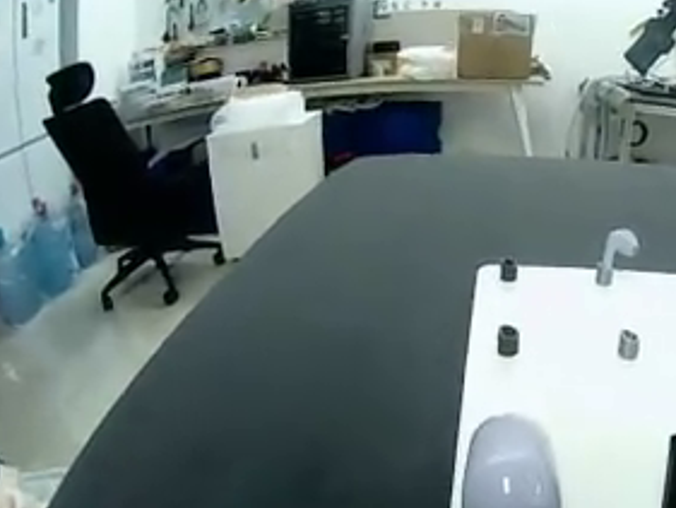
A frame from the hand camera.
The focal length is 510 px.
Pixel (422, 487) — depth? Somewhere near 7.0in.
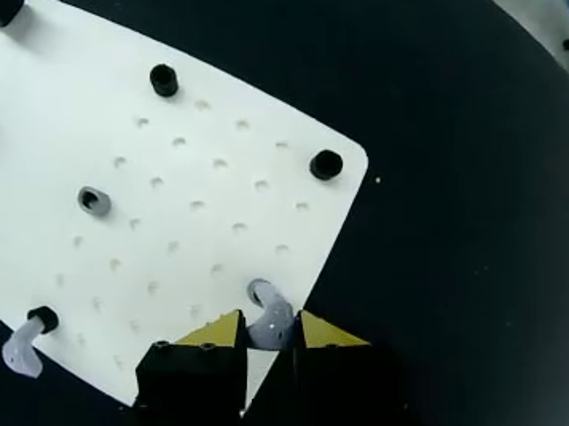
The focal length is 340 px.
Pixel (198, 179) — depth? Somewhere near 5.5in.
